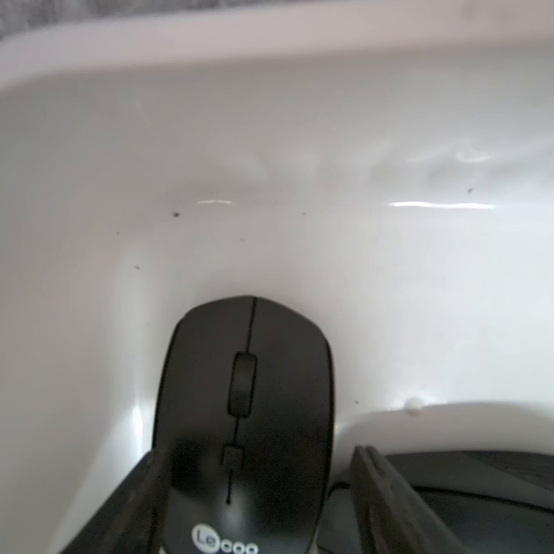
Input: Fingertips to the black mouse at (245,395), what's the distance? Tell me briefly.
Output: The black mouse at (245,395) is located 0.021 meters from the end effector's fingertips.
